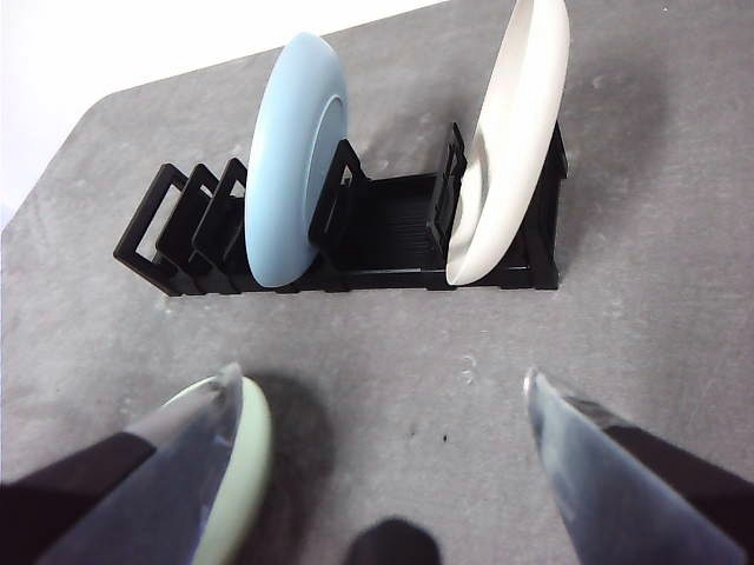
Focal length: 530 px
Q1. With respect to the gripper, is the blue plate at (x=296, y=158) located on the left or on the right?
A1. left

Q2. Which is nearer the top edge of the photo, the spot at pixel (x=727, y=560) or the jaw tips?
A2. the jaw tips

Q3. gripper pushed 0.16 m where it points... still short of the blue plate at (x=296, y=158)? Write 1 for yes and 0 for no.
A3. 1

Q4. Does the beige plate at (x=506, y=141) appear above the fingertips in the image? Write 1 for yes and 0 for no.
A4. 1

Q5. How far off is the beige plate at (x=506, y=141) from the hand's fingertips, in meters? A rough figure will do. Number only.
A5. 0.17

